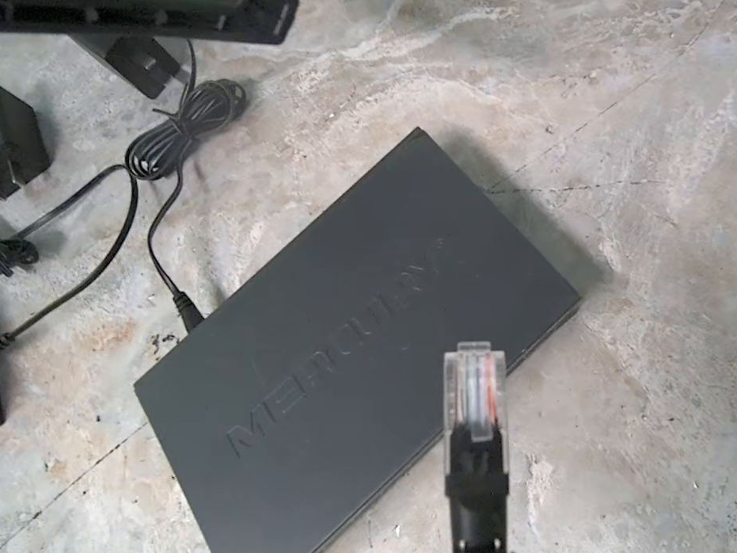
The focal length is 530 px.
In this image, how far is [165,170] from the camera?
1.026 feet

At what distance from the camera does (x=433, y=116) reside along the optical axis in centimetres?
26.5

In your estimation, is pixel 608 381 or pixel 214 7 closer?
pixel 214 7

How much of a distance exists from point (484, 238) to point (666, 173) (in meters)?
0.085

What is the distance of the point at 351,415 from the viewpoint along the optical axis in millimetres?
203

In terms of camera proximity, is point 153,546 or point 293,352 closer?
point 293,352

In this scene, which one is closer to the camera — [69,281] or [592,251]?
[592,251]

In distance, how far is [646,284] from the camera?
197 mm

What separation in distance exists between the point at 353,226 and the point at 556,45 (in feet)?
0.429

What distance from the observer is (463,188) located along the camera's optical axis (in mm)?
217

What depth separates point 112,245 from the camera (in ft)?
1.045

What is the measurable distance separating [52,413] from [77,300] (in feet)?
0.177

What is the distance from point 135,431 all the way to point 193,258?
0.080 m

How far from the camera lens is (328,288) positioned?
0.744ft

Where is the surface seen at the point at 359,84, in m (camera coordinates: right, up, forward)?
(-0.002, 0.095, 0.290)

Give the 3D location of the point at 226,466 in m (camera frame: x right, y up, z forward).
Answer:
(-0.051, -0.068, 0.218)

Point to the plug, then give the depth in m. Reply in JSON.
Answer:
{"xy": [474, 391], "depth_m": 0.095}

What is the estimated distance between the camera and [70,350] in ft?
0.999
